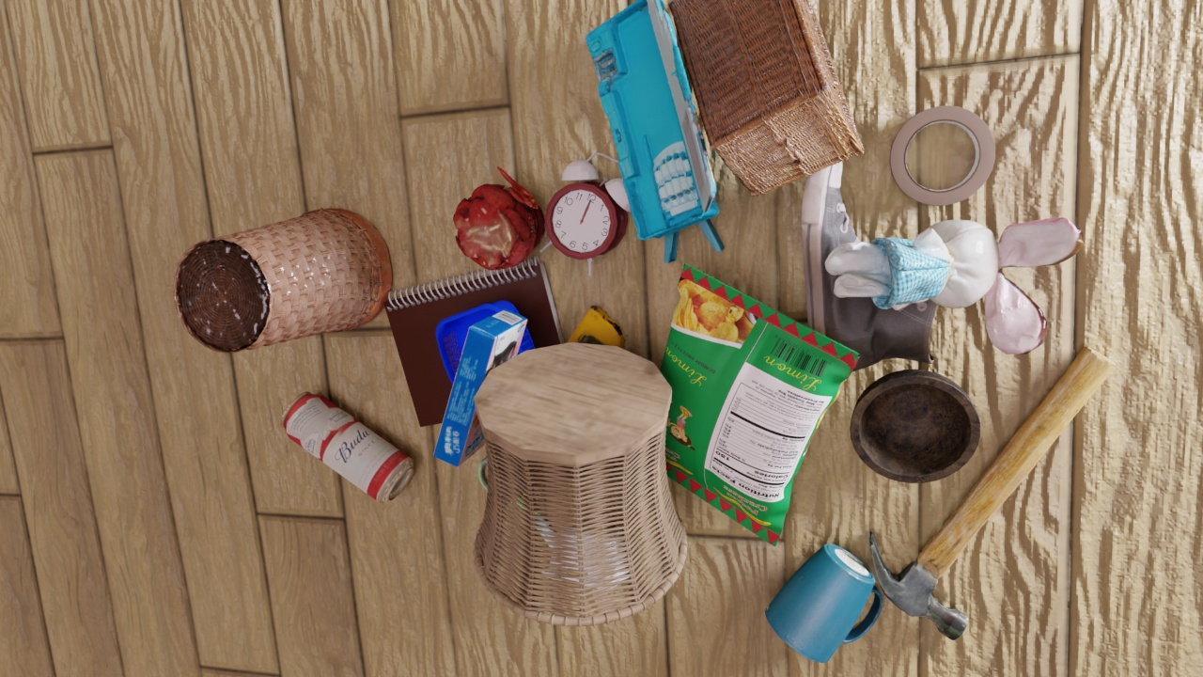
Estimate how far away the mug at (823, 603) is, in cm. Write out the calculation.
Opposite edges: (783, 641), (863, 562)
Actual span ≈ 12.2 cm
Span in the image = sqrt((863 - 783)^2 + (641 - 562)^2) = 112 px
Focal length ≈ 860 px
Depth = focal length * actual span / span in the image = 860 * 12.2 / 112 = 93.7 cm
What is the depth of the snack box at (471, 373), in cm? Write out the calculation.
Opposite edges: (503, 311), (450, 465)
Actual span ≈ 17.2 cm
Span in the image = sqrt((503 - 450)^2 + (465 - 311)^2) = 163 px
Depth = focal length * actual span / span in the image = 860 * 17.2 / 163 = 90.7 cm
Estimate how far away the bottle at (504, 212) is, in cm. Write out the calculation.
Opposite edges: (464, 254), (532, 194)
Actual span ≈ 9.9 cm
Span in the image = sqrt((532 - 464)^2 + (254 - 194)^2) = 91 px
Depth = focal length * actual span / span in the image = 860 * 9.9 / 91 = 93.6 cm
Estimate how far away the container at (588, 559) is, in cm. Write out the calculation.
Opposite edges: (537, 522), (628, 577)
Actual span ≈ 12.2 cm
Span in the image = sqrt((628 - 537)^2 + (577 - 522)^2) = 106 px
Depth = focal length * actual span / span in the image = 860 * 12.2 / 106 = 99.0 cm
